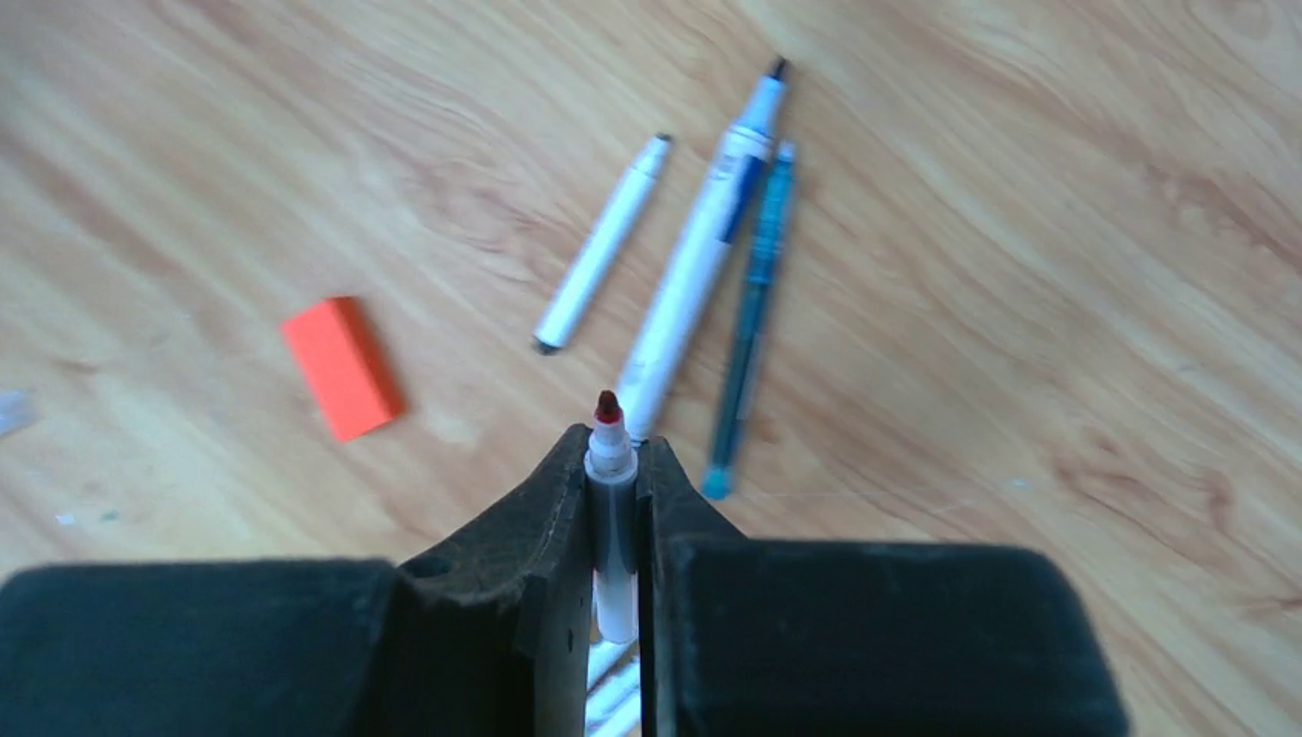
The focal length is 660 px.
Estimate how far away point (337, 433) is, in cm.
24.8
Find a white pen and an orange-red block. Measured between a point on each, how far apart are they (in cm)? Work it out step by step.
White pen: at (630, 195), depth ~ 22.0 cm
Orange-red block: at (332, 341), depth ~ 24.3 cm
Difference across the image ~ 12.1 cm
Depth difference = 24.3 - 22.0 = 2.3 cm
Distance = sqrt(difference across the image**2 + depth difference**2) = sqrt(12.1**2 + 2.3**2) = 12.3 cm
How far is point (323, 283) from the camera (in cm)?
25.5
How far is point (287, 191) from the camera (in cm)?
25.2
